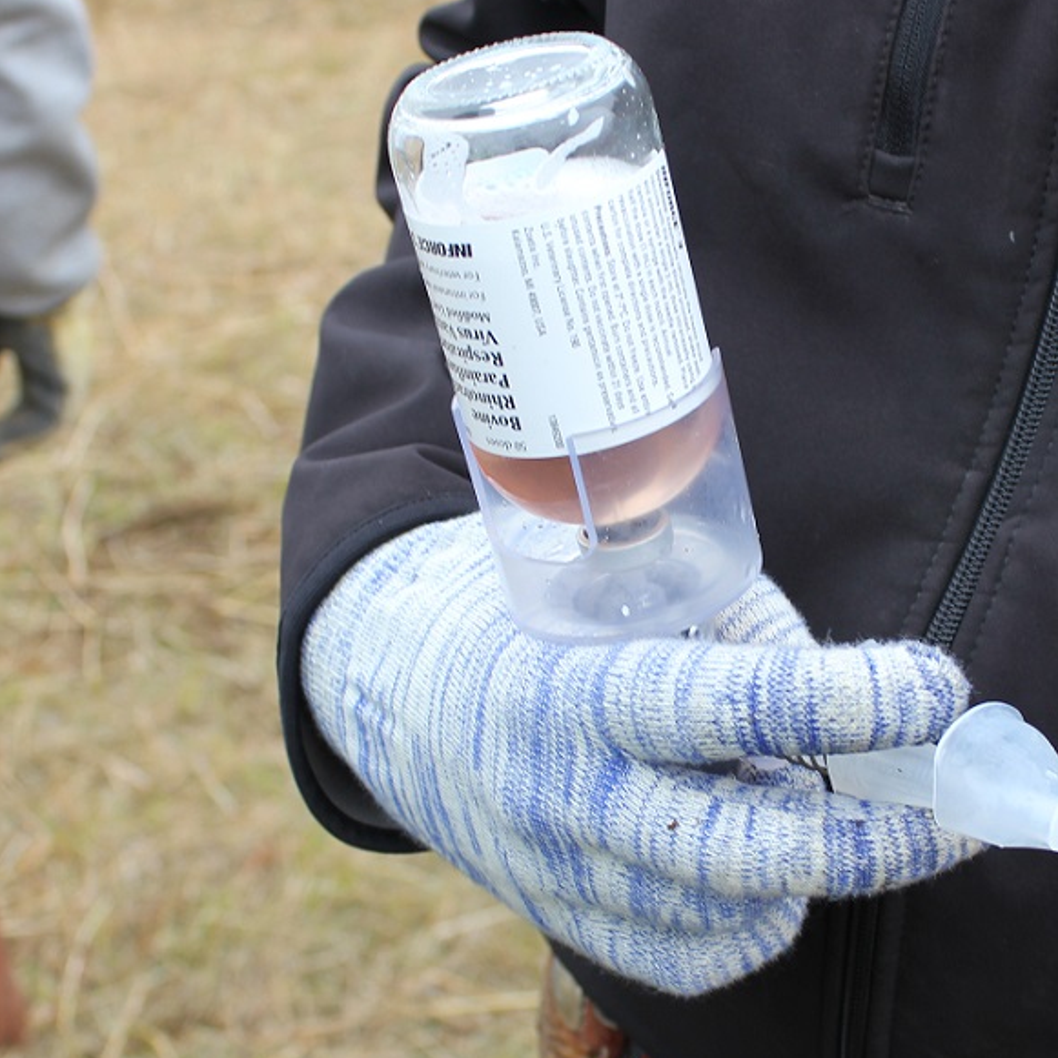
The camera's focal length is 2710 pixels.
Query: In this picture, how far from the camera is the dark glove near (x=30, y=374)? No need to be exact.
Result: Looks like 246 cm.
